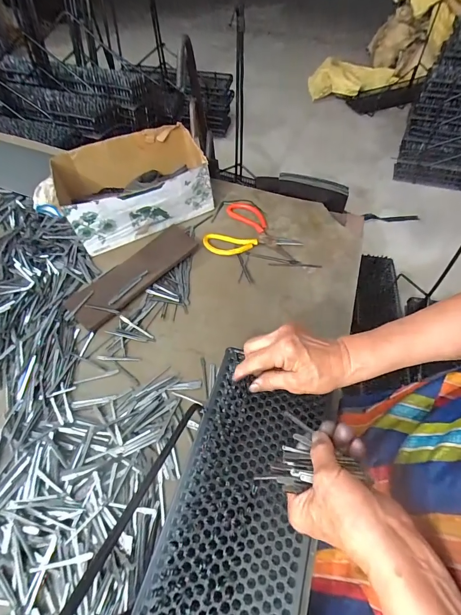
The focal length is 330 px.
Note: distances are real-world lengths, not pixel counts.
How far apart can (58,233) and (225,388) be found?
0.505 metres

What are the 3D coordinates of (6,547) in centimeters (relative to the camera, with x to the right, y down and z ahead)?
(-25.7, 27.5, 38.2)

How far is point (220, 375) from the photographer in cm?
43.3

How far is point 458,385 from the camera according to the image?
40.1cm

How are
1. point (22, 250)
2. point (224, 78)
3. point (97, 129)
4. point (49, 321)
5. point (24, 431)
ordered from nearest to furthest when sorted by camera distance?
point (24, 431) → point (49, 321) → point (22, 250) → point (97, 129) → point (224, 78)

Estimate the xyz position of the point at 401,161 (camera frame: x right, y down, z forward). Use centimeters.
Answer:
(73.9, -63.0, 144.7)

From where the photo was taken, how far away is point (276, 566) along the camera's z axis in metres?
0.317

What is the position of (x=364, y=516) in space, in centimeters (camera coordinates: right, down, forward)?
(10.0, 15.6, 24.9)

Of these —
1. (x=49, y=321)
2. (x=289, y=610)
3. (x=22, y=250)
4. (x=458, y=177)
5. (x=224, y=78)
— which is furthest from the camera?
(x=224, y=78)

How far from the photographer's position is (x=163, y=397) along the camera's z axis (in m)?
0.488

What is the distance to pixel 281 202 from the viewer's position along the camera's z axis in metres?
0.740

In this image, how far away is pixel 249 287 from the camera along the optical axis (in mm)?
603

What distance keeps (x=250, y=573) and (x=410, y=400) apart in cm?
26.6

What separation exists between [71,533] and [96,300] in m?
0.340

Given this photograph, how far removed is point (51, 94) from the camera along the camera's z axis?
1.156m

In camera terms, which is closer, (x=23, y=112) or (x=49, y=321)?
(x=49, y=321)

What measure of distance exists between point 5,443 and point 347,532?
445 millimetres

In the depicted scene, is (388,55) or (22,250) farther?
(388,55)

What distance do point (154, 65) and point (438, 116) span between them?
71.88 inches

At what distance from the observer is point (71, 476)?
42.4cm

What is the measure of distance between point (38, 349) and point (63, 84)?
1214 millimetres

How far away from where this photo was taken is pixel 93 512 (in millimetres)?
399

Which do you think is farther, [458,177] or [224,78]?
[224,78]
